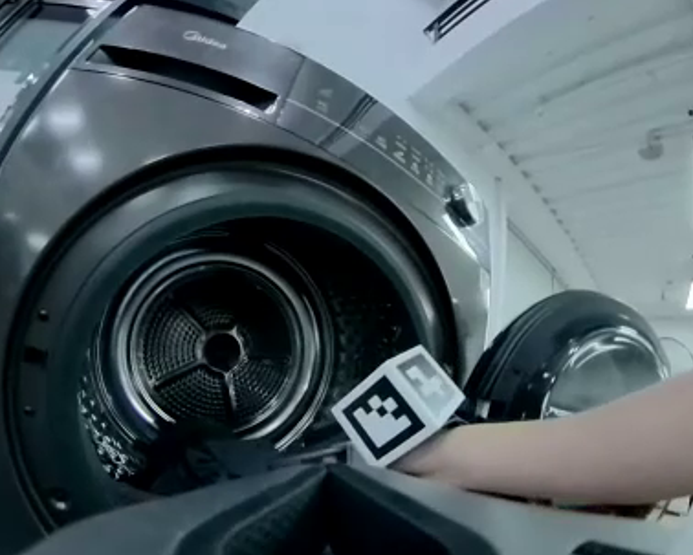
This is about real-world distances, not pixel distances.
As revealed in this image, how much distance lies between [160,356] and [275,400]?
31.7cm

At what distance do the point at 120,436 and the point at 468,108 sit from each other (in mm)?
2818

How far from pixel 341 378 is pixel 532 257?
10.615 ft

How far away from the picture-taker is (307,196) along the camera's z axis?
0.875ft

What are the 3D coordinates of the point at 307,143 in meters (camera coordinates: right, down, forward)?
(-0.035, -0.128, 0.255)

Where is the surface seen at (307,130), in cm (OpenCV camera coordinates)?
(-3.6, -14.3, 25.8)

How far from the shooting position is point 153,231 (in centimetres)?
18.8

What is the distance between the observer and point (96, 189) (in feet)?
0.516

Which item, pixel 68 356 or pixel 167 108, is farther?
pixel 167 108

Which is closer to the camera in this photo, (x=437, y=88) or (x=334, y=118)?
(x=334, y=118)

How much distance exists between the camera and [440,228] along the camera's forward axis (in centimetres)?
35.4

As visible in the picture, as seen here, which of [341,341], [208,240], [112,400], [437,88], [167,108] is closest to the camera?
[167,108]

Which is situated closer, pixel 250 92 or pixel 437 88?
pixel 250 92

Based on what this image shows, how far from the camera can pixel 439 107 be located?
6.204 feet

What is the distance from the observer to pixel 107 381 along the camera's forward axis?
1.414 feet

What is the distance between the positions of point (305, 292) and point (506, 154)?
261.4cm

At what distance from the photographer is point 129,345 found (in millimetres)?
496

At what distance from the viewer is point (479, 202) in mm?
405

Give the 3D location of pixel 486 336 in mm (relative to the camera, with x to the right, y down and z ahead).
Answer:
(221, 85, 404)

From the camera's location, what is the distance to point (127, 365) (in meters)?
0.480

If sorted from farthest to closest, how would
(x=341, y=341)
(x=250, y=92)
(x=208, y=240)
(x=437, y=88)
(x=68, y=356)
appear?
1. (x=437, y=88)
2. (x=341, y=341)
3. (x=208, y=240)
4. (x=250, y=92)
5. (x=68, y=356)

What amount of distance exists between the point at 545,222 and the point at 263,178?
3.594 metres

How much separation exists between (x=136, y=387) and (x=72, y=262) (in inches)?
19.62
